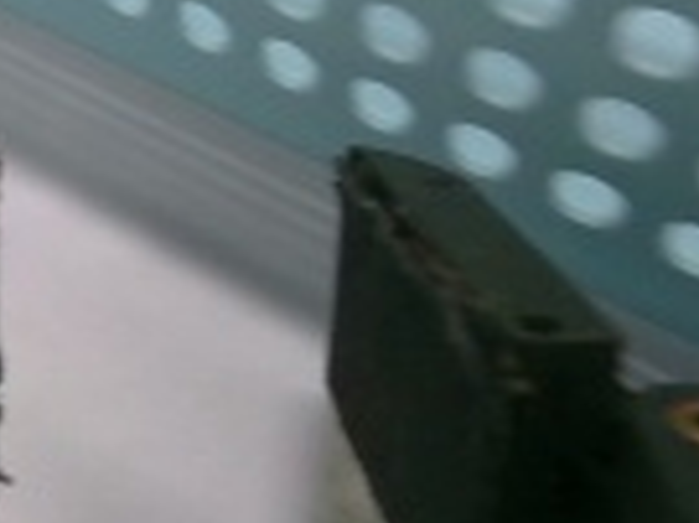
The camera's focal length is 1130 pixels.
[request] Is the surface at (x=323, y=261) farther from the camera than the surface at (x=598, y=354), or is it the other way around? Answer in JSON.
[reply] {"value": "surface at (x=323, y=261)"}
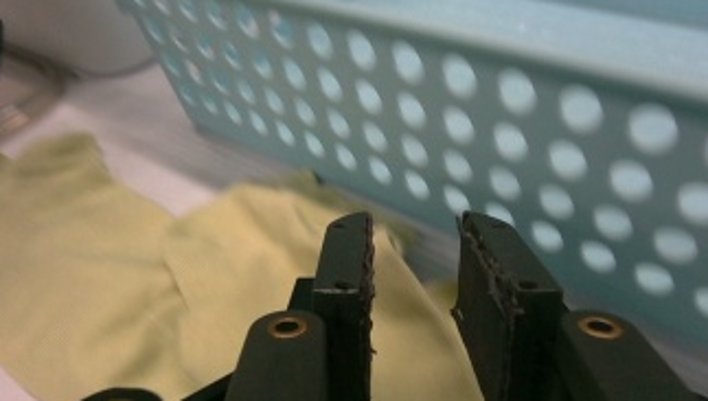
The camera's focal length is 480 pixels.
[request] Is the sock near (x=53, y=255) farther from the camera than the surface at (x=417, y=334), or is it the other way around? Answer in JSON.
[reply] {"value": "sock near (x=53, y=255)"}
